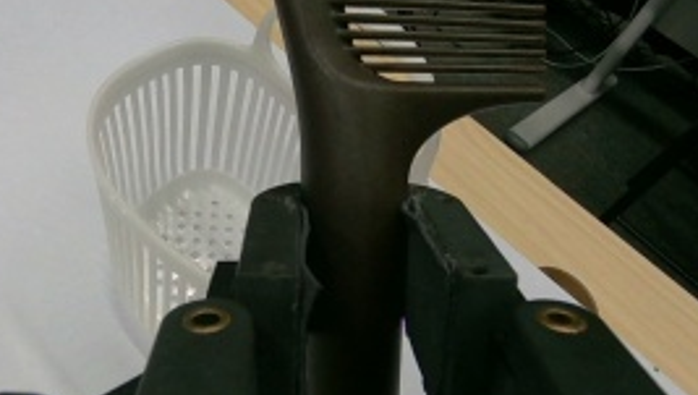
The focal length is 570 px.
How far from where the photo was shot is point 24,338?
234 mm

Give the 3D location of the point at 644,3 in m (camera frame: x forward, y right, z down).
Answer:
(1.552, 0.773, -0.510)

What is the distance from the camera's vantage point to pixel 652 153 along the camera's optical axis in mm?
1543

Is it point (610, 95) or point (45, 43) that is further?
point (610, 95)

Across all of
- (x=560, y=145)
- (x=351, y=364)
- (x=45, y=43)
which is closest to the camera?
(x=351, y=364)

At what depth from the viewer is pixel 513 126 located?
146.9 cm

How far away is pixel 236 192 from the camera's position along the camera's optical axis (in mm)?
300

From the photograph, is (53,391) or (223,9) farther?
(223,9)

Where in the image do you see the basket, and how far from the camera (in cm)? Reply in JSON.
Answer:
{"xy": [168, 166], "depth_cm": 27.8}

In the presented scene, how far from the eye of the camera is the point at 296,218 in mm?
85

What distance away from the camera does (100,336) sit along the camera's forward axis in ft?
0.803

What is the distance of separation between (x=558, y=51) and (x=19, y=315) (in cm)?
174.3

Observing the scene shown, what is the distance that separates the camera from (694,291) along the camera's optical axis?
1.280 metres

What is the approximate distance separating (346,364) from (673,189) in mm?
1595

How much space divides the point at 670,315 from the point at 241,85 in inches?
12.03

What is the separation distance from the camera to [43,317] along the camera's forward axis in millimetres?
242

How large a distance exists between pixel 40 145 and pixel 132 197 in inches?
2.89

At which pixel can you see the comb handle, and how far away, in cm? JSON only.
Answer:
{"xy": [354, 171], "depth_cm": 8.1}

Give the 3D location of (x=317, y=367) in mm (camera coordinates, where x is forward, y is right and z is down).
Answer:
(90, -5, 27)
